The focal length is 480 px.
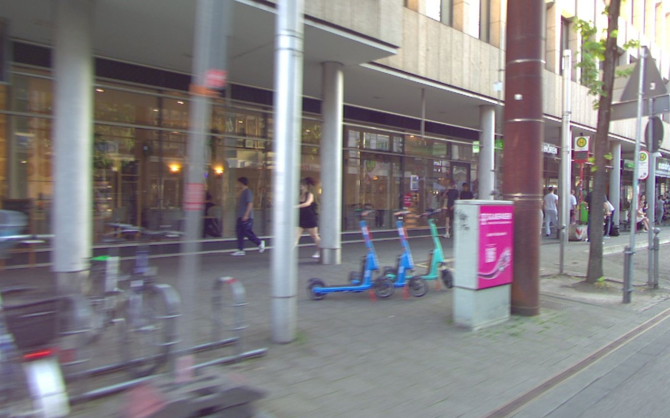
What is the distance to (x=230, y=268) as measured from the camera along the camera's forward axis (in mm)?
8320

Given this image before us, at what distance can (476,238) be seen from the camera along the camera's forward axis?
5.29m

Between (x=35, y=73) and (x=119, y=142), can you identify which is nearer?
(x=35, y=73)

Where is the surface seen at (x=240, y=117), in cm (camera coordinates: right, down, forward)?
(-264, -250, 1361)

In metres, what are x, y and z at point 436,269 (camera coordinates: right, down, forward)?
(1.58, 0.90, 7.28)

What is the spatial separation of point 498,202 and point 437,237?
1857 millimetres

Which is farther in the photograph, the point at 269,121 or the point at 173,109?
the point at 269,121

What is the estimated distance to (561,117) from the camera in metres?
14.9

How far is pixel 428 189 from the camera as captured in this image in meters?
16.7

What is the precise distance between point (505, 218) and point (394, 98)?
7.66 meters

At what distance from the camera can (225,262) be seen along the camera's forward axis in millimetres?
9111

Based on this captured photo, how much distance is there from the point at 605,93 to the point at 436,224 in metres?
3.63

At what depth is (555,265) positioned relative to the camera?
9632 mm

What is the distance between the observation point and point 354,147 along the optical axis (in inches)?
662

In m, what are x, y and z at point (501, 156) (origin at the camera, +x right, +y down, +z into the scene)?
(2.30, -0.69, 6.39)

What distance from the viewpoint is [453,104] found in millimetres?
13281

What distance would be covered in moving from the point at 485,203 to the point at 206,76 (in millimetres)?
3558

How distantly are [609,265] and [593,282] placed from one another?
2.28 metres

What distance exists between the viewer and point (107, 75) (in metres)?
9.57

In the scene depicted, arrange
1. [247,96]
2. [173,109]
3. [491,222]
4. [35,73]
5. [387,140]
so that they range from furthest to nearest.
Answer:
[387,140], [173,109], [247,96], [35,73], [491,222]

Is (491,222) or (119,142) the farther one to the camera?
(119,142)

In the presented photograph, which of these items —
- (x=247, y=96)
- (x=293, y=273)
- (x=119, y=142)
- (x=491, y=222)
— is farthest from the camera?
(x=119, y=142)

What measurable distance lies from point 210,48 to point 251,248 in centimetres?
913
